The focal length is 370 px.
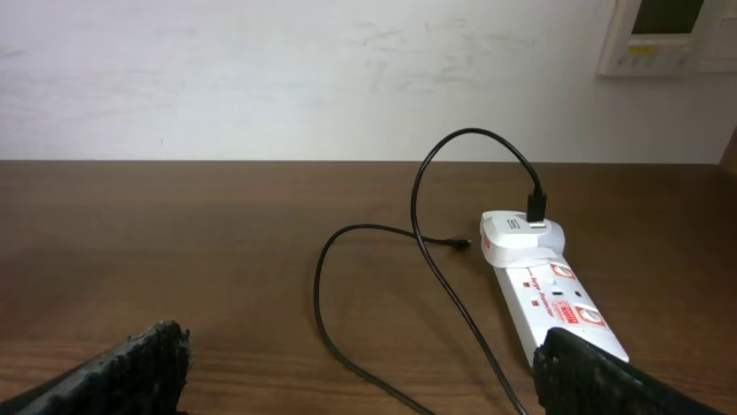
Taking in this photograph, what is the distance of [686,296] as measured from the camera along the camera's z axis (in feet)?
1.13

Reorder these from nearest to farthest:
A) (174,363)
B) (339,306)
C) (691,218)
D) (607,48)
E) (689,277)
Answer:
(174,363) < (339,306) < (689,277) < (691,218) < (607,48)

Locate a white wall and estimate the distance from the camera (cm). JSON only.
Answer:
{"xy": [288, 69], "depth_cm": 55.5}

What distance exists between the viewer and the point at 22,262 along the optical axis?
397 millimetres

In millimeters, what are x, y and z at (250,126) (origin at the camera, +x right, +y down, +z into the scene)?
(-184, -129, 600)

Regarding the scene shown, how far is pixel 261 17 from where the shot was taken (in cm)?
52.2

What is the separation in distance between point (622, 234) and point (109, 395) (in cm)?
50.4

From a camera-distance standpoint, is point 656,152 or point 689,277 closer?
point 689,277

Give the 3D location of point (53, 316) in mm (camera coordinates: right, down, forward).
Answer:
(-277, 98, 329)

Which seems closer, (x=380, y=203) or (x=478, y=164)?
(x=380, y=203)

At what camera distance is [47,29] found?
1.758ft

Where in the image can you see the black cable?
[318, 309]

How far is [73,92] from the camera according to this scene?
1.903 feet

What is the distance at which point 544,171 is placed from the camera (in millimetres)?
587

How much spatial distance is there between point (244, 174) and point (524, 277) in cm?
43.0

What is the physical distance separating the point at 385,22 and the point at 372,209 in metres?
0.26

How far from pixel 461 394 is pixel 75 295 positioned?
1.176ft

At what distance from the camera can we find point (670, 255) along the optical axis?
40.0 cm

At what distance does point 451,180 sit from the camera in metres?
0.56
